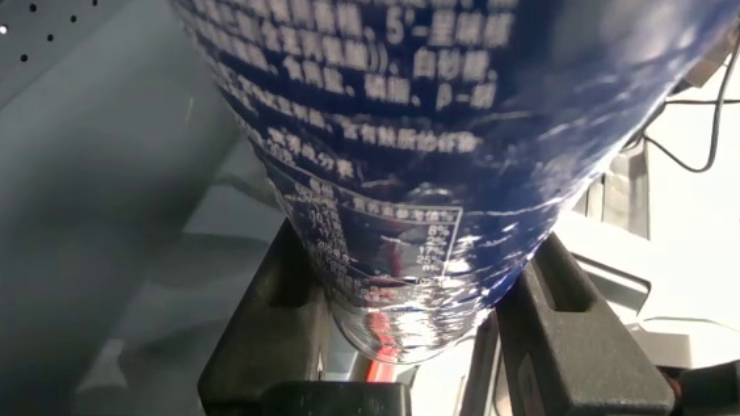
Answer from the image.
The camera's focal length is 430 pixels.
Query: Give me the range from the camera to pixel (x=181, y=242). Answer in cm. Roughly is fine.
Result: 26 centimeters
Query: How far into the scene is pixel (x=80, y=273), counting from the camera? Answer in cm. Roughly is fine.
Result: 23 centimeters
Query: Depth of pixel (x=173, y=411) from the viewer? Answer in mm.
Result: 209 millimeters
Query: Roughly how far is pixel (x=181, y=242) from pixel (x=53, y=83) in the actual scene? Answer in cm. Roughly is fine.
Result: 16 centimeters
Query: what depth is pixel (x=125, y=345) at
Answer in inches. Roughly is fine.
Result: 9 inches
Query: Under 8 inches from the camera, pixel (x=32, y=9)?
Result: no
